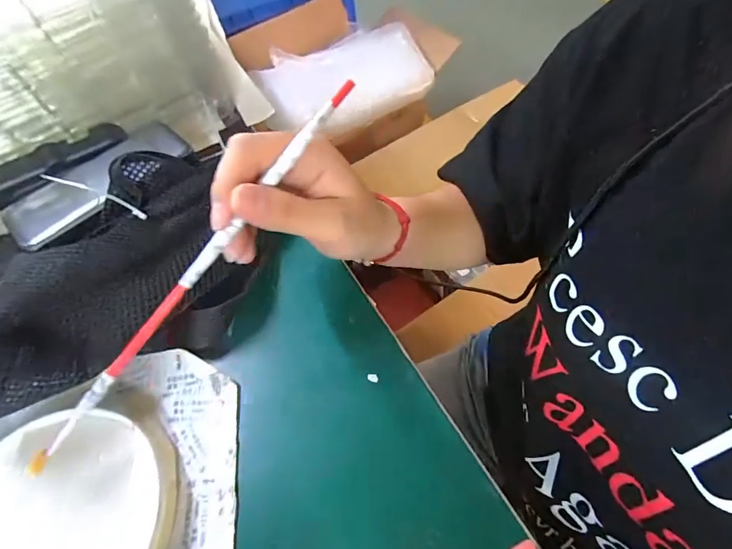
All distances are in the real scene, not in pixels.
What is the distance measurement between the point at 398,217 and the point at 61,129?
27.3cm

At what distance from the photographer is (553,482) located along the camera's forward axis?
296mm

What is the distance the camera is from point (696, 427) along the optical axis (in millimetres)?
200

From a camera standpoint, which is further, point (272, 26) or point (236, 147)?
point (272, 26)

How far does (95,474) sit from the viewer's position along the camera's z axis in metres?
0.239

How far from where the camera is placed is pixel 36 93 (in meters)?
0.314

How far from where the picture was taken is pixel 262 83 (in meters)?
1.125

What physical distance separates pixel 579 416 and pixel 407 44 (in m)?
1.149

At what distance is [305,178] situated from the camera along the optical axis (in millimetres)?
227

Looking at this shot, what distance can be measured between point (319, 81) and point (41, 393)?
1117mm

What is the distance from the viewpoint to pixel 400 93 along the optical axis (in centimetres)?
105.8

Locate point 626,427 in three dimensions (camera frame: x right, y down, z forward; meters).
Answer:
(0.154, 0.090, 0.235)

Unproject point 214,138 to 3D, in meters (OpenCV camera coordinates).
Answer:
(-0.144, -0.131, 0.405)

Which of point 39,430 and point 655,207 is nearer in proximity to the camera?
point 655,207

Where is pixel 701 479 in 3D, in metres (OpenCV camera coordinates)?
(0.169, 0.103, 0.199)

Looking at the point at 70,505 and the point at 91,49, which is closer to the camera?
the point at 70,505

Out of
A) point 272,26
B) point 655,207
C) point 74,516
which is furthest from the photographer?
point 272,26

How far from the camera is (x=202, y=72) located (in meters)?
0.375

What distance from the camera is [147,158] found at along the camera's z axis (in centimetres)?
29.5

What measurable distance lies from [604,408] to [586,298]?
70 millimetres

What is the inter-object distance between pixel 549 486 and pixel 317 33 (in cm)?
129.3

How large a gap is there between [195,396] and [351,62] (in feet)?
3.717

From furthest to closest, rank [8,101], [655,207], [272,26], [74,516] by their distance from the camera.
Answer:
[272,26] → [8,101] → [74,516] → [655,207]
